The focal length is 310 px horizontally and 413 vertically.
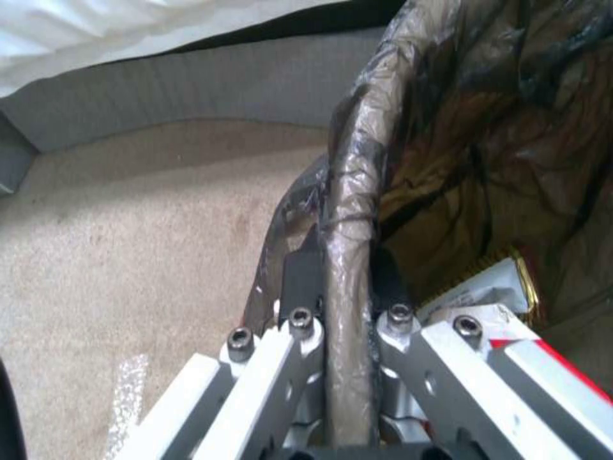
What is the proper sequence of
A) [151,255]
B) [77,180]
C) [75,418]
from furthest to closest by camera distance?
[77,180] → [151,255] → [75,418]

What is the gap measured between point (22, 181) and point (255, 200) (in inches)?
21.99

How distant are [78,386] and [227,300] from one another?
0.259 metres

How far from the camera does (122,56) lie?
1.638 feet

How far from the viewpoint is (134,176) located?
27.53 inches

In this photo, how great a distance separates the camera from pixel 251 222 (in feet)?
2.035

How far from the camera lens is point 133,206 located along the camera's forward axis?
26.11 inches

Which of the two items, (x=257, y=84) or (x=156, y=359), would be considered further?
(x=257, y=84)

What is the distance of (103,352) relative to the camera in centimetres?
53.2

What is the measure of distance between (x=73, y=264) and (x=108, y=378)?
0.211m

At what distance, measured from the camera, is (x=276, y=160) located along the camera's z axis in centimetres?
68.4

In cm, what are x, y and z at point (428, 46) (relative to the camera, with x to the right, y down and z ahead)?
(5.3, -6.1, 13.4)

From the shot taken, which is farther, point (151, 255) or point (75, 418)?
point (151, 255)

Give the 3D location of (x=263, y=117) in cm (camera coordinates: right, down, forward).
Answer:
(-9.8, -20.0, 71.6)

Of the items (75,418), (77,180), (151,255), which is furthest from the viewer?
(77,180)

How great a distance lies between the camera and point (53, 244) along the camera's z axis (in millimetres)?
636

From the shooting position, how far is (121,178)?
0.700m

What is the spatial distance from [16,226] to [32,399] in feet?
1.041

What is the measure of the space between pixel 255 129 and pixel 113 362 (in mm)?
452

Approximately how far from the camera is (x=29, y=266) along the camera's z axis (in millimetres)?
618

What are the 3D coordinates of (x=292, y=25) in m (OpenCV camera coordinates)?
(-0.024, -0.274, 0.545)

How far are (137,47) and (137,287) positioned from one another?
31.4cm

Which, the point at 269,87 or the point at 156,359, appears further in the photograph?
the point at 269,87
